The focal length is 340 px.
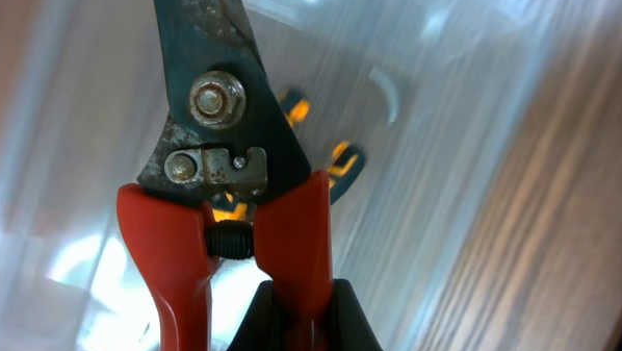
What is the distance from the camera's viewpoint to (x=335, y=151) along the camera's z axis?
0.233 meters

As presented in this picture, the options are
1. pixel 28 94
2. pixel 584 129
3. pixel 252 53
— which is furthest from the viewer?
pixel 584 129

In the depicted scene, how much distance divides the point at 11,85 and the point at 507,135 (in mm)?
335

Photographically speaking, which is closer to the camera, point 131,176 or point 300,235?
point 300,235

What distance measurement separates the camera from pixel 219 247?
0.080 m

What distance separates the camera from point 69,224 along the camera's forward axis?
0.229 meters

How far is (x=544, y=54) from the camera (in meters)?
0.232

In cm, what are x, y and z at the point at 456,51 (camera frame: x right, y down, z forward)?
(9.8, -8.4, 22.9)

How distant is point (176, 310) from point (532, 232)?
10.22 inches

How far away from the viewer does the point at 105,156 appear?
0.736ft

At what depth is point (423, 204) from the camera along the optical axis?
242mm

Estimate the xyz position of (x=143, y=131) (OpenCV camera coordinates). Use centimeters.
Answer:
(-11.2, -2.9, 22.3)

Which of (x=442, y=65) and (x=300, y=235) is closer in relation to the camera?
(x=300, y=235)

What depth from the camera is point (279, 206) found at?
7.6cm

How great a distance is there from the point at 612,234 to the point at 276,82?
274 mm

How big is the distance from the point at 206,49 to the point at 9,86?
8.94 inches

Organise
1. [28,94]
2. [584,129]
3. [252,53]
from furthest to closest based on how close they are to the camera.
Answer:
[584,129] → [28,94] → [252,53]

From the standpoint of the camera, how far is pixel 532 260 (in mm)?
253

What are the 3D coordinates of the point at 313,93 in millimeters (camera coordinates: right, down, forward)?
(2, -55, 227)

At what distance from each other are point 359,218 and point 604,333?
220 mm

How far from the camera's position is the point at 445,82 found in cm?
23.1

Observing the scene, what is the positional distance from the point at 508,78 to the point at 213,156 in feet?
0.762

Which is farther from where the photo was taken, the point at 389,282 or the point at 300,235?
the point at 389,282
